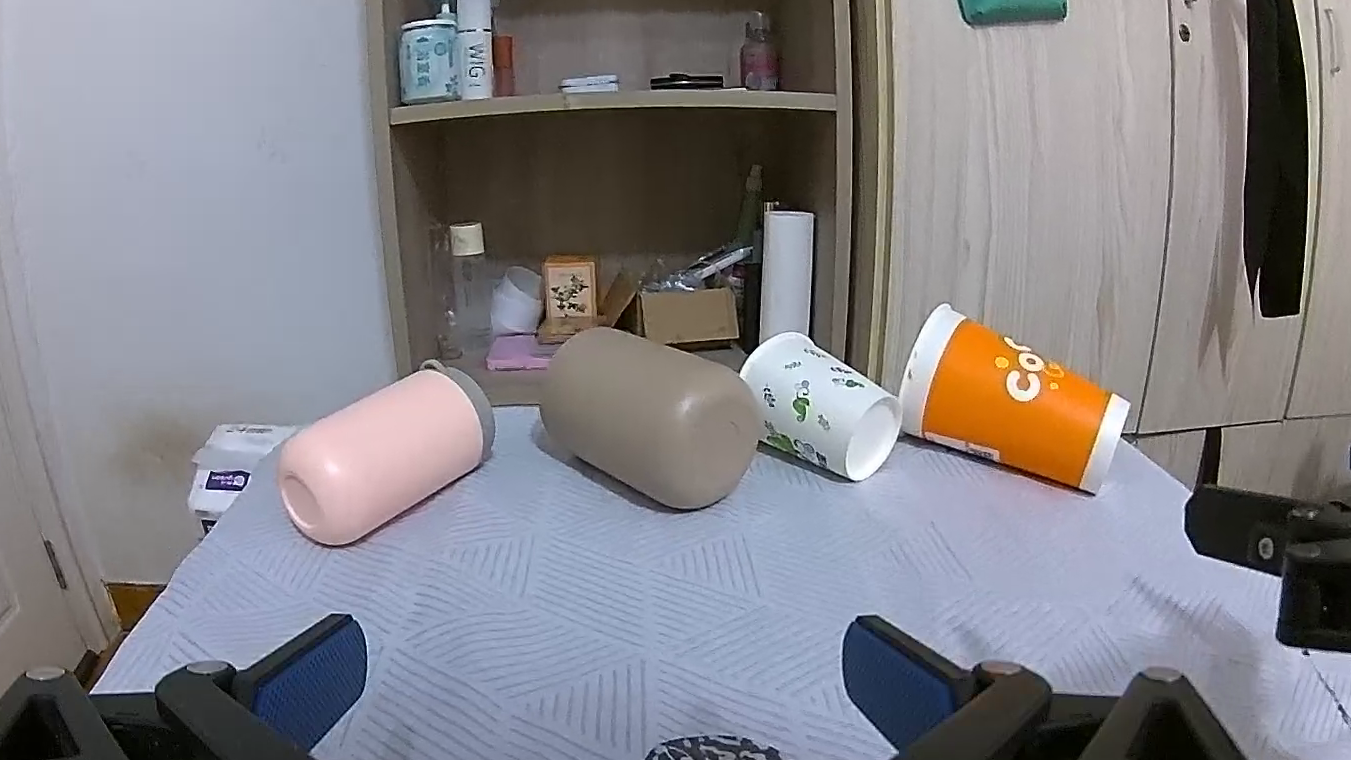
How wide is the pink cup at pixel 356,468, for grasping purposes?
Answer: 0.060 m
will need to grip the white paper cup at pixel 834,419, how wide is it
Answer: 0.059 m
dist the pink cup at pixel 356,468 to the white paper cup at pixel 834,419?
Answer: 0.246 m
